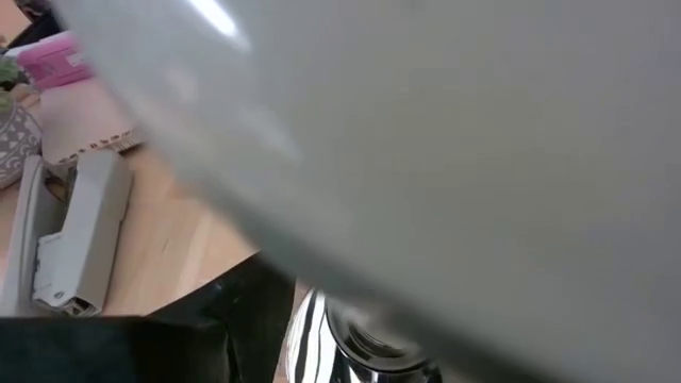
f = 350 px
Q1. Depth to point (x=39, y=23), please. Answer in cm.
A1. 39.4 centimetres

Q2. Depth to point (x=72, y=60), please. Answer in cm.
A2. 31.1 centimetres

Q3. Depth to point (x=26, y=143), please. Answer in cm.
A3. 25.5 centimetres

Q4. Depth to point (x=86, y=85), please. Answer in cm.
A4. 31.6 centimetres

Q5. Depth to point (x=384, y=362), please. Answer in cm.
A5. 15.4 centimetres

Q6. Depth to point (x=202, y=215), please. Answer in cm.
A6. 22.3 centimetres

